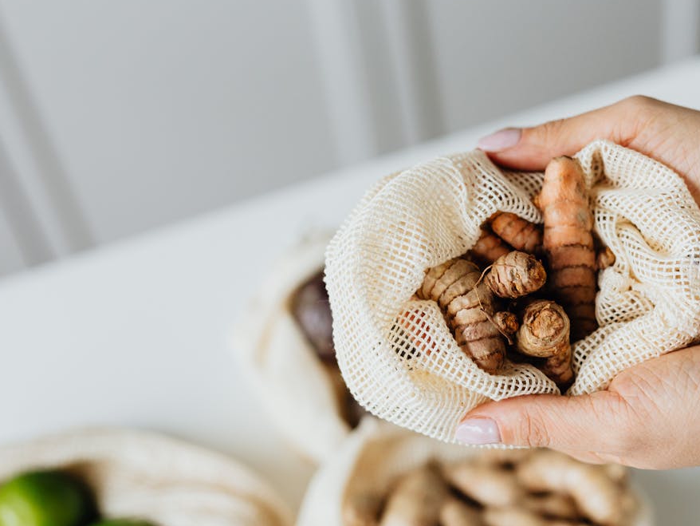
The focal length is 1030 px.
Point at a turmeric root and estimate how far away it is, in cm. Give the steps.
Pixel: (570, 243)
Edges: (558, 157), (580, 338)
Span in the image = √((580 − 558)² + (338 − 157)²) = 182 px
Physical span ≈ 7.3 cm
Distance = focal length × physical span / span in the image = 1030 × 7.3 / 182 = 41.3 cm
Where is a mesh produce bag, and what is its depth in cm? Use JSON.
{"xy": [448, 224], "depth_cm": 41.3}
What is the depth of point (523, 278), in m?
0.39
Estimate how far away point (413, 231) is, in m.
0.39
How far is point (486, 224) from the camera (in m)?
0.43
